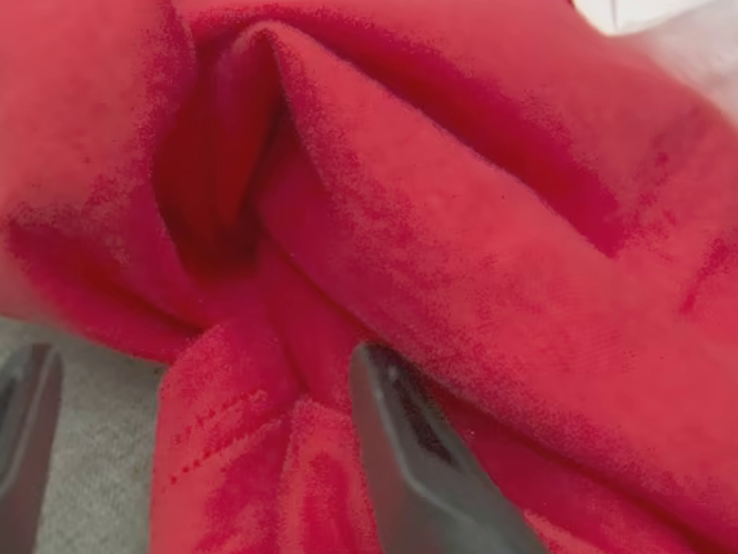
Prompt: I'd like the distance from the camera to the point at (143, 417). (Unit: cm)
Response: 12.8 centimetres

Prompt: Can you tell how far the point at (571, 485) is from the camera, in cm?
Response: 10.0 centimetres

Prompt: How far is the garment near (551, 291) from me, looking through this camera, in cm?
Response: 9.7 centimetres

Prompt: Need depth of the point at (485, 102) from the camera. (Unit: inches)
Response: 4.2 inches

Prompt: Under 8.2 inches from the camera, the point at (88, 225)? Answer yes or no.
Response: yes

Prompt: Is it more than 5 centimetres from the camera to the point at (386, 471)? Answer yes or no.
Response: yes

